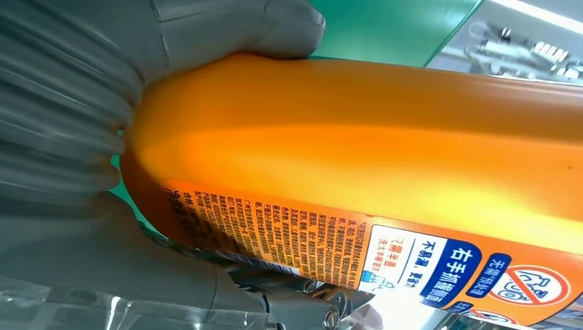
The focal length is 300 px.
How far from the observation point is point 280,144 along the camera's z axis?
77mm

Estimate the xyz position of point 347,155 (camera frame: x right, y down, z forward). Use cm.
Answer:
(1.4, -0.4, 7.5)

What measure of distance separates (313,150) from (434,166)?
2.9cm

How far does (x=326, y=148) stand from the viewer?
0.075 m

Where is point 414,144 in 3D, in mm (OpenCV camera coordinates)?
(30, -6, 72)

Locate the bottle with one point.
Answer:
[384,179]

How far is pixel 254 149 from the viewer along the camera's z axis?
0.258 ft

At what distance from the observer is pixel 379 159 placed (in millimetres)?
73

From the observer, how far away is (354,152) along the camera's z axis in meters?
0.074

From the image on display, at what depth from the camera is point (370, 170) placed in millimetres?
74

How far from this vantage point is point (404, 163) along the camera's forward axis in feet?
0.236

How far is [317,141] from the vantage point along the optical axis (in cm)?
7.6
